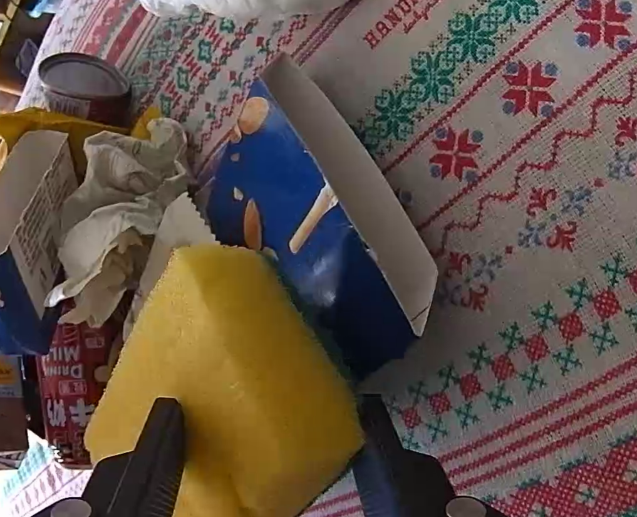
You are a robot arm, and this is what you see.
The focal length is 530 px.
As seen in the photo, which lies farther from the camera: the open blue box seen at <311, 217> or the point at <588, 132>? open blue box seen at <311, 217>
depth check: the point at <332, 437> beyond the point at <346, 211>? no
I need the depth offset of the point at <325, 256> relative to the yellow sponge seen at <225, 345>, please. Give it in meters. Just the number. 0.046
Give me the range from the camera to the point at <552, 421>. Give it in meters. Just the number. 0.124
Distance of the point at <556, 142> from camera < 0.2 meters? yes
What's the camera's distance to the point at <452, 30> in meters? Just the number. 0.142
How far off is the yellow sponge seen at <225, 345> from the open blue box seen at <311, 217> in meters? Just the number. 0.057
